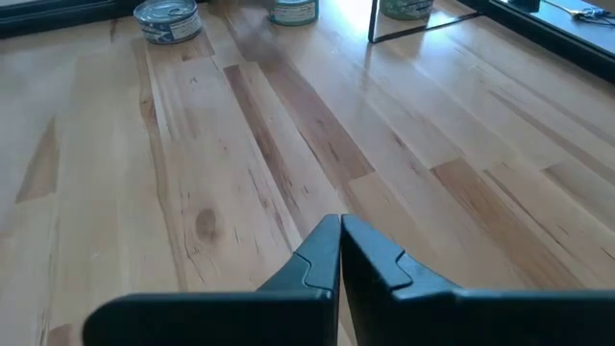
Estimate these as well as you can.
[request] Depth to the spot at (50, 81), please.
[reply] 386 mm.
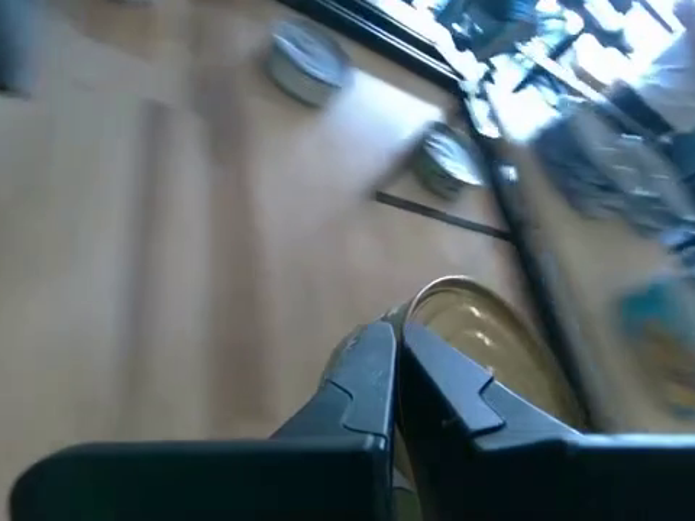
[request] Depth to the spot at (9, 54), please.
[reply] 168 mm.
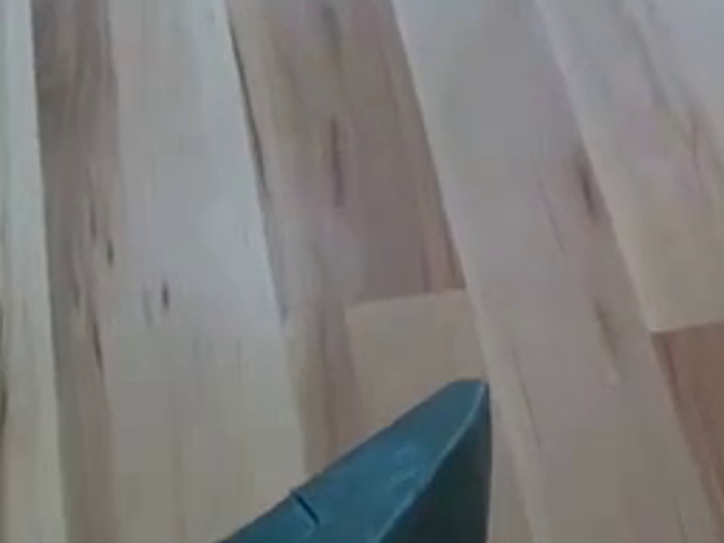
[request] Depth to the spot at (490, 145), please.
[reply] 244 mm.
